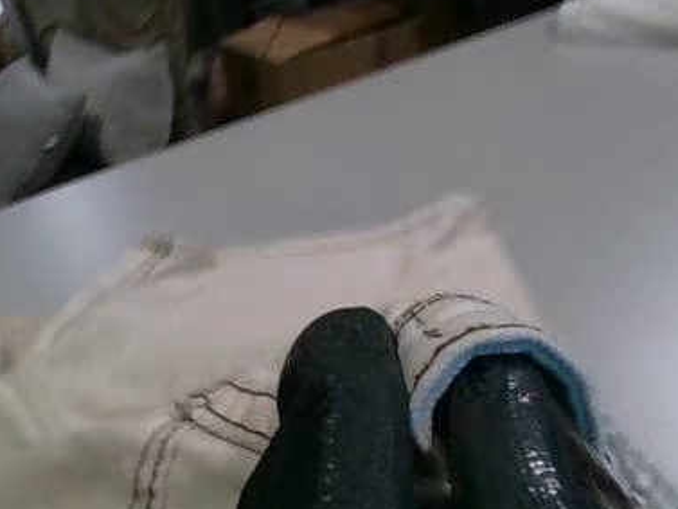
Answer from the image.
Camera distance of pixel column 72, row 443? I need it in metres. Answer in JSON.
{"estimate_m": 0.304}
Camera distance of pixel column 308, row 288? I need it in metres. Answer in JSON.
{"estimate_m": 0.441}
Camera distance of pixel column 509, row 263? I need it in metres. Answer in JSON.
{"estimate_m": 0.450}
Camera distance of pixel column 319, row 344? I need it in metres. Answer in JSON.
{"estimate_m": 0.080}
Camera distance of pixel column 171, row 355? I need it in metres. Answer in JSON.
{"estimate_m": 0.361}
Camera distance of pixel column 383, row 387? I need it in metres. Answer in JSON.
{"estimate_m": 0.070}
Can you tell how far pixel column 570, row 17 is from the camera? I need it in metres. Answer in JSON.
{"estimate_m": 0.832}
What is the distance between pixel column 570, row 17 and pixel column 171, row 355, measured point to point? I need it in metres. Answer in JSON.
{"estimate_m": 0.664}
